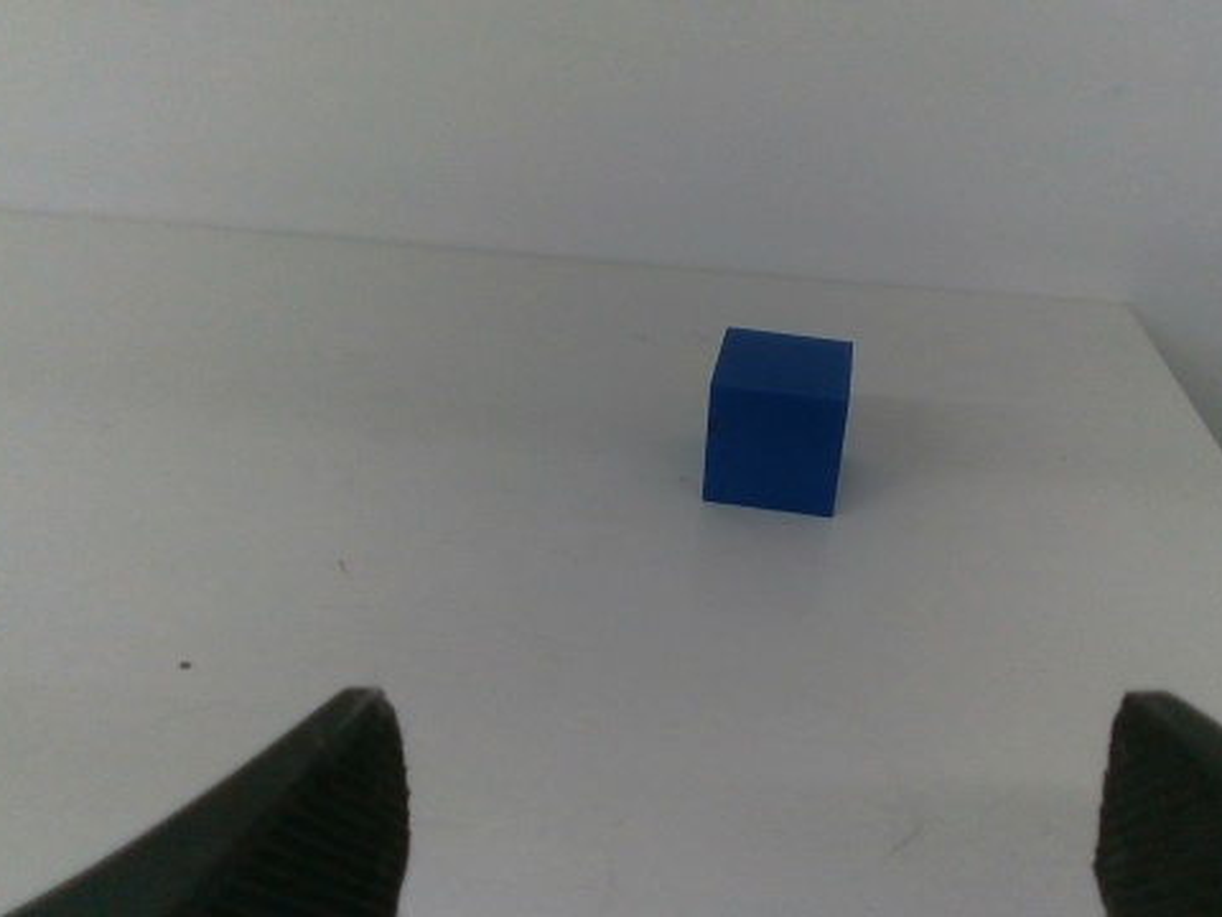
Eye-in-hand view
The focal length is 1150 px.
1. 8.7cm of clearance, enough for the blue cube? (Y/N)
Y.
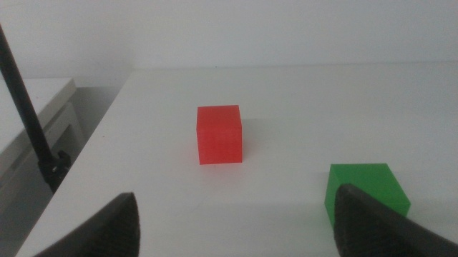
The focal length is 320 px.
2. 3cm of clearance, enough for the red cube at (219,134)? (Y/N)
N.
